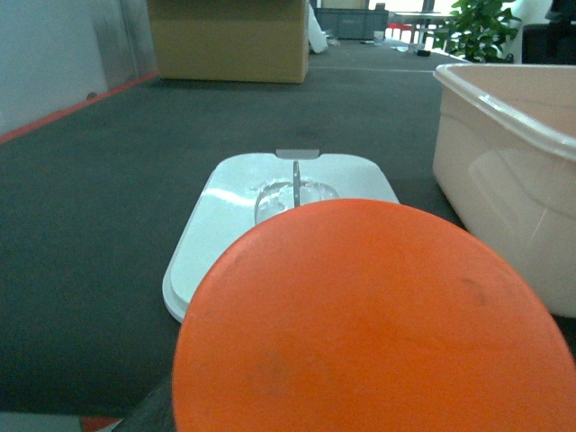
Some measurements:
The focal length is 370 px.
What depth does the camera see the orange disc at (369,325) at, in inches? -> 2.6 inches
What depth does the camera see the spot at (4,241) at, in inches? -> 14.7 inches
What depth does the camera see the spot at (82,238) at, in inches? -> 14.9 inches
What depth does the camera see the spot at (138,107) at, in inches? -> 33.6 inches
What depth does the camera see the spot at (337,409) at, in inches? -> 2.3 inches
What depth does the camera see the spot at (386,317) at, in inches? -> 2.7 inches
